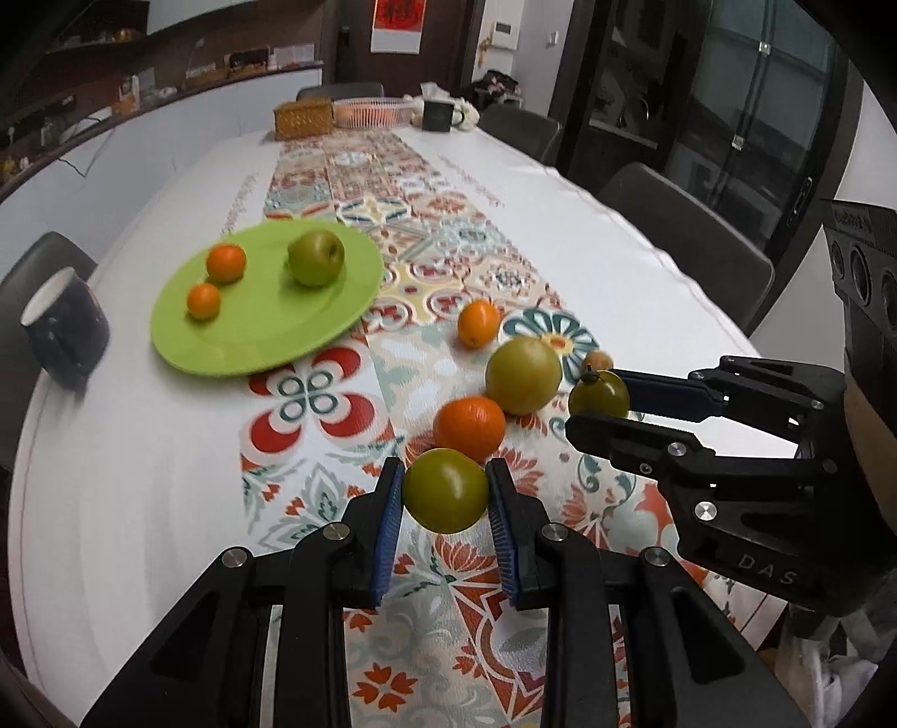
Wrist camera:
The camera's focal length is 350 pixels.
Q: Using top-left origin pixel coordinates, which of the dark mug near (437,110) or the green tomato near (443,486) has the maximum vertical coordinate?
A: the green tomato
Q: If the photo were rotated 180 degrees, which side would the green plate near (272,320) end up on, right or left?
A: right
